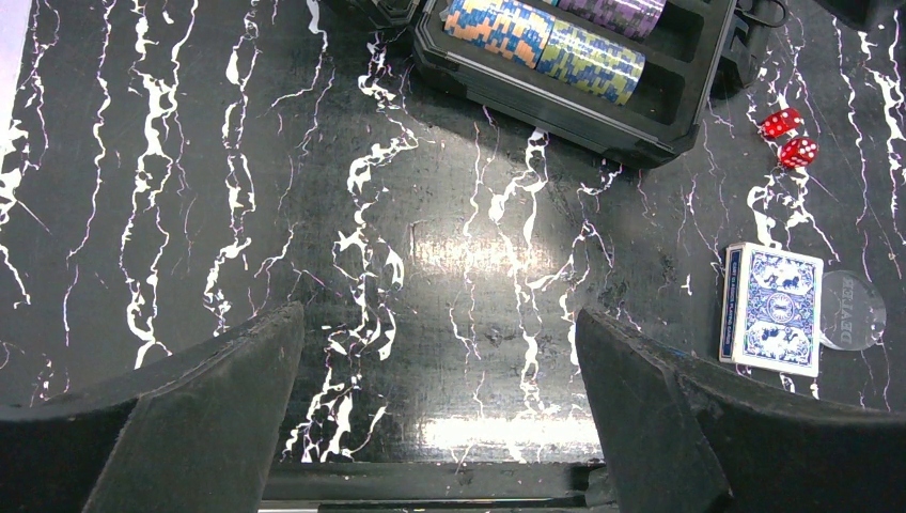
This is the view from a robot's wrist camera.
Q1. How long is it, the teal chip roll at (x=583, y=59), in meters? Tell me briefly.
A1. Maybe 0.064 m.

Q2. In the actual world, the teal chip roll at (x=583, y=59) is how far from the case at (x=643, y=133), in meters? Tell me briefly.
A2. About 0.065 m, straight-line.

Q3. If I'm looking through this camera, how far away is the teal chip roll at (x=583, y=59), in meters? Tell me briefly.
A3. Roughly 0.302 m.

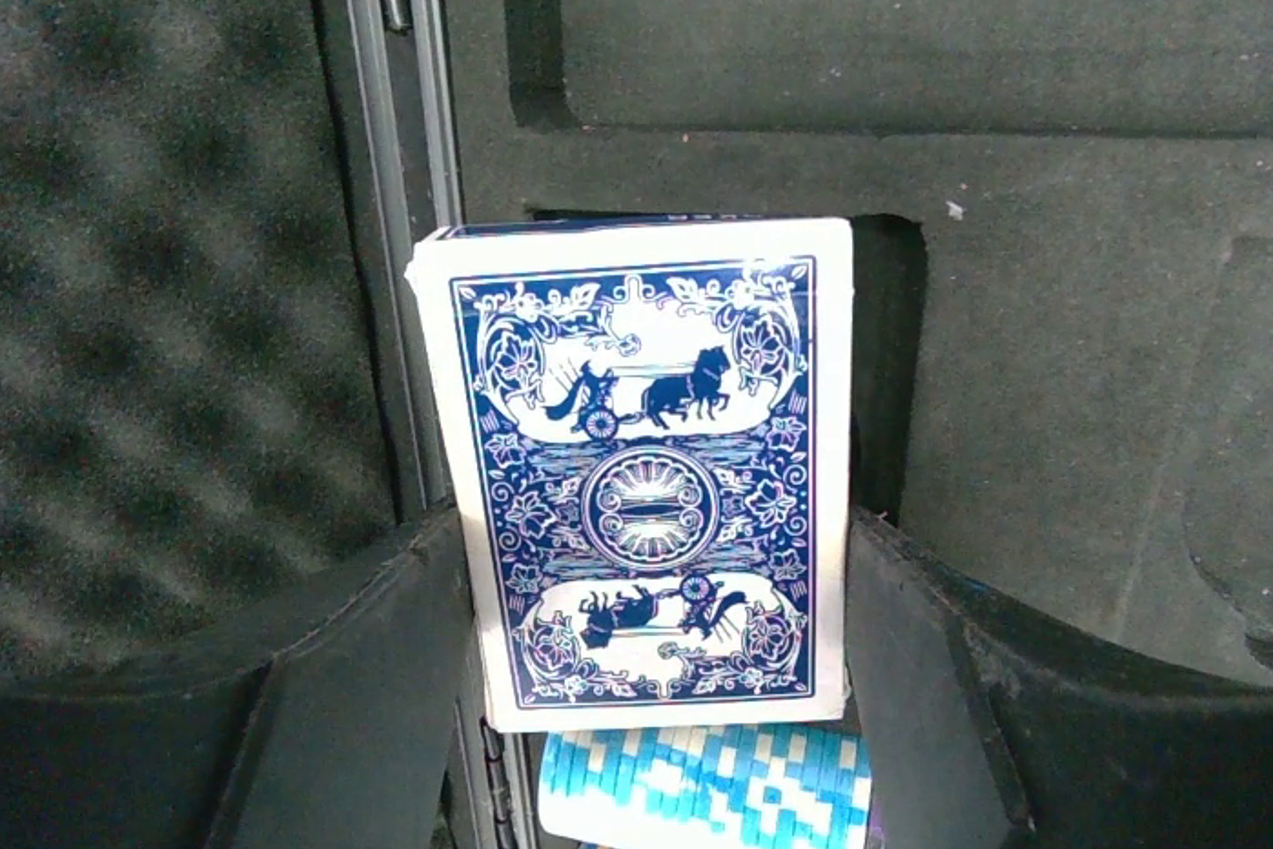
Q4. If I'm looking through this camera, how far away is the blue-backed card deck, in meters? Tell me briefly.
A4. Roughly 0.115 m.

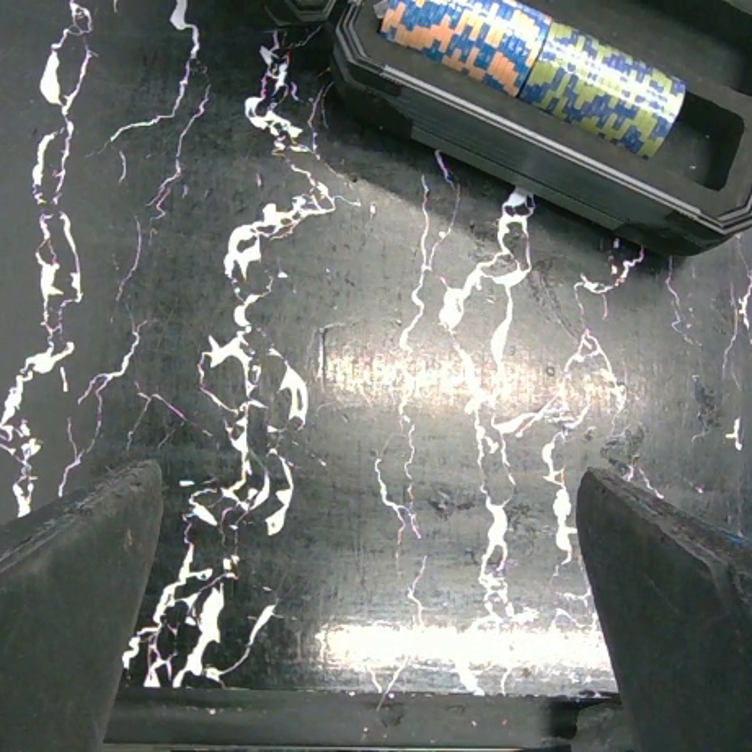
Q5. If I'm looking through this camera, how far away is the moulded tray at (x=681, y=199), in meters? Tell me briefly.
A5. Roughly 0.317 m.

